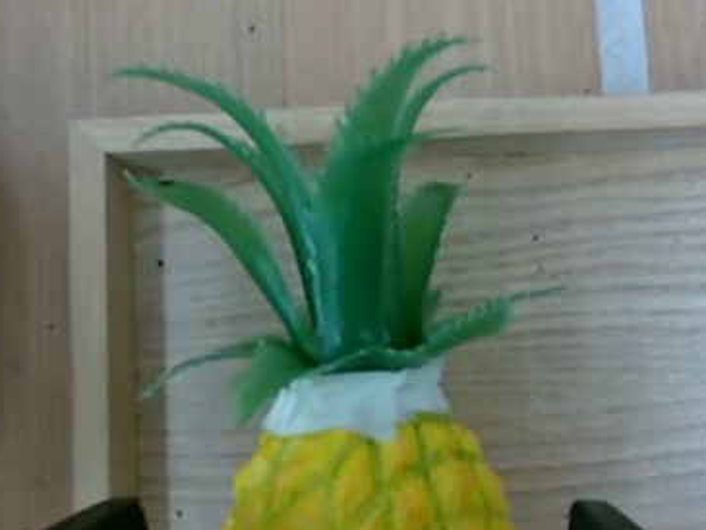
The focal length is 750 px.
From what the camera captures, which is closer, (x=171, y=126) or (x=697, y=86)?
(x=171, y=126)

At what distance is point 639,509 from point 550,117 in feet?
0.30

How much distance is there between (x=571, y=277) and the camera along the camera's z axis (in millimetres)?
172

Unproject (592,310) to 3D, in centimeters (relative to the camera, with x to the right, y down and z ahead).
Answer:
(5.6, 1.1, 17.1)

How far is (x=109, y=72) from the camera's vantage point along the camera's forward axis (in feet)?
0.67

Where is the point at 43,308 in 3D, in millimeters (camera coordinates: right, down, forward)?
(-77, 11, 199)

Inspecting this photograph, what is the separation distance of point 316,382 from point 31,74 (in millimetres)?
129

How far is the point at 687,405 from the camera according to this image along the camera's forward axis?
0.16 meters

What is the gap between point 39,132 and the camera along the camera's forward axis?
0.21m

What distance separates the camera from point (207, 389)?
181mm

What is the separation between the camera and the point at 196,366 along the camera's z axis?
7.18 inches

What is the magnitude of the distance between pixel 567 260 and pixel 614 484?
54 millimetres

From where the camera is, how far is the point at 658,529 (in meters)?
0.16

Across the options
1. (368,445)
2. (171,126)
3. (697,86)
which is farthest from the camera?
(697,86)

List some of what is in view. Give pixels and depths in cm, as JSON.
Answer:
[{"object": "wooden tray", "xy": [670, 360], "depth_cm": 16.6}]

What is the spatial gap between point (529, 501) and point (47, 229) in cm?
13.8

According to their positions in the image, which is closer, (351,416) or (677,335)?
(351,416)

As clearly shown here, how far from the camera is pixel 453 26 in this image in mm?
195
